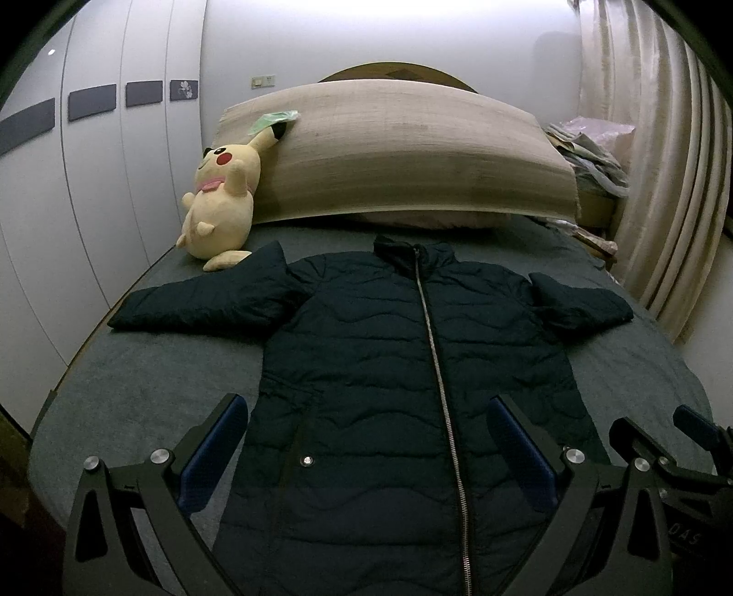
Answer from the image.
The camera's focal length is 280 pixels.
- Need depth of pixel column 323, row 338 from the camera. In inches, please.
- Roughly 15.7 inches.
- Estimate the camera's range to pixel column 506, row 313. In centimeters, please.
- I'd estimate 45.0 centimeters.
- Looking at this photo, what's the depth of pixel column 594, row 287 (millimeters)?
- 614 millimeters.
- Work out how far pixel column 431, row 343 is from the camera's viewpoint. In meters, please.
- It's 0.412 meters away.
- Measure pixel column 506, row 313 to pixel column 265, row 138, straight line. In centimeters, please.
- roughly 70.6 centimeters
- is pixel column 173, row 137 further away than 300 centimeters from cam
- No.
